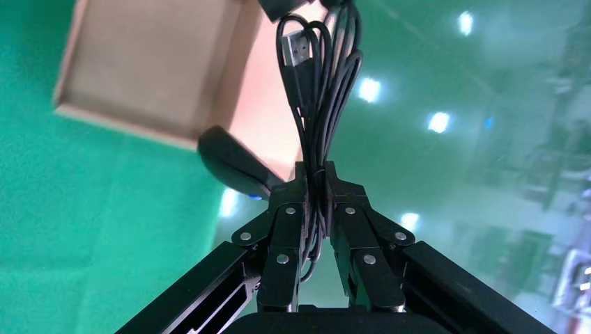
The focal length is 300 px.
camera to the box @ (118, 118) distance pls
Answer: 37 centimetres
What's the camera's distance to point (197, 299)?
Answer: 8 centimetres
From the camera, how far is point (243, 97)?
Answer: 41 centimetres
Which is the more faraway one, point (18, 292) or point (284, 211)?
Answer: Point (18, 292)
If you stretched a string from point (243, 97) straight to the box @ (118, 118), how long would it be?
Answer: 16 centimetres
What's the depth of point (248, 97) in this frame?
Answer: 42 centimetres
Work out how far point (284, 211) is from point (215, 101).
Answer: 36 centimetres
